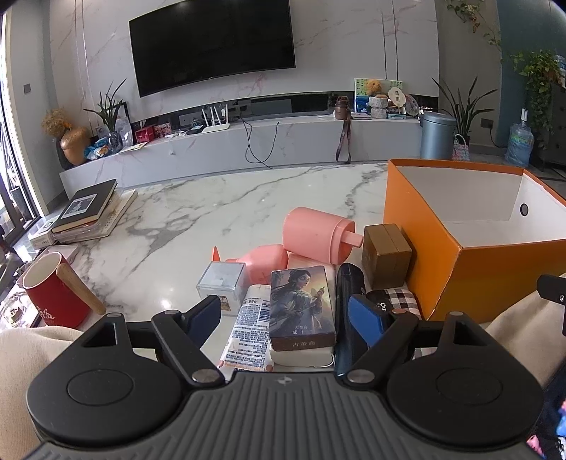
How far does the point at [325, 310] lie from the point of view of this shot? Report lengths in cm. Tell me briefly.
Close to 22.7 cm.
Which is nearer to the camera, would you say: the point at [232, 294] or the point at [168, 326]? Answer in a sentence.
The point at [168, 326] is the nearer one.
What depth would a depth sensor at the camera report for the point at [93, 252]? Report lengths in cm. Tell me briefly.
Roughly 43.5 cm.
i need the depth for the point at [116, 426]
Report lengths in cm. Tell me briefly.
Looks like 3.6 cm.
